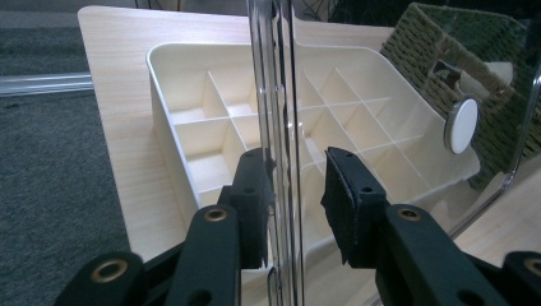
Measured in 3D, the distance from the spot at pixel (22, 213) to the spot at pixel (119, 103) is 726 millimeters.
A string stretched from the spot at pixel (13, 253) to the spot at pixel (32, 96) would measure 539 millimeters.
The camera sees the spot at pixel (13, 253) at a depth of 686 millimeters.
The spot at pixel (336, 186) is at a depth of 88 millimeters.
